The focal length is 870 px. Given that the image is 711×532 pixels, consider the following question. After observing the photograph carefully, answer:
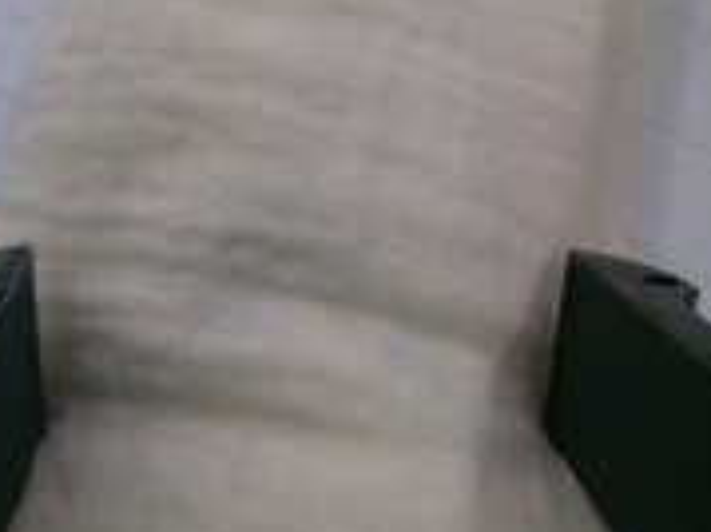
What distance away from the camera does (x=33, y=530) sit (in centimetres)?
8.1

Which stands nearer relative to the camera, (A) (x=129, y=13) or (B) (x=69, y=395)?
(B) (x=69, y=395)

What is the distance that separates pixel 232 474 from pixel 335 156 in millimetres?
36

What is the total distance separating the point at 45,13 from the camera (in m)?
0.119

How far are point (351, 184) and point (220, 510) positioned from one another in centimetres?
3.7

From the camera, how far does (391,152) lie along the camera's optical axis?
0.320 ft

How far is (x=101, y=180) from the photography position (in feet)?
0.313

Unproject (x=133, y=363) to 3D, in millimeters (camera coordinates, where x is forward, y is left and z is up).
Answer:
(88, 23, -10)

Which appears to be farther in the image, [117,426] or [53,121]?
[53,121]

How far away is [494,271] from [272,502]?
35 mm

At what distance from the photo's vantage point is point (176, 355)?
0.286 ft

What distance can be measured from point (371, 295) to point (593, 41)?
0.198 ft

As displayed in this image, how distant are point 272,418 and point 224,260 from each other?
1.7cm

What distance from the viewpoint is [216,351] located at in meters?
0.088

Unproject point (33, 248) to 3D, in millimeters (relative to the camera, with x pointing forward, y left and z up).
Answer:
(93, 36, 2)

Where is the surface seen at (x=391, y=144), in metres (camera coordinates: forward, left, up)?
(0.098, -0.004, 0.013)

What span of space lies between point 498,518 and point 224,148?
0.049 m

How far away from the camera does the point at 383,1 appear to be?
0.356ft

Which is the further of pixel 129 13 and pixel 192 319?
pixel 129 13

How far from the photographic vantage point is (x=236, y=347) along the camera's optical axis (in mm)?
88

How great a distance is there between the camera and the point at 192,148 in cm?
9.6
